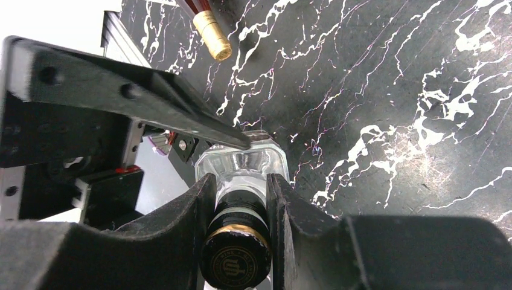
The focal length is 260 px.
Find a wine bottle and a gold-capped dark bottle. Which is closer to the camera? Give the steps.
Wine bottle: pixel (217, 51), depth ≈ 34.4 cm
Gold-capped dark bottle: pixel (235, 255), depth ≈ 10.2 cm
Comparison: 10.2 < 34.4
Closer to the camera: gold-capped dark bottle
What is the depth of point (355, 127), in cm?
28.9
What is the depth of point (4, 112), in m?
0.112
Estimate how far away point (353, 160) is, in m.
0.297
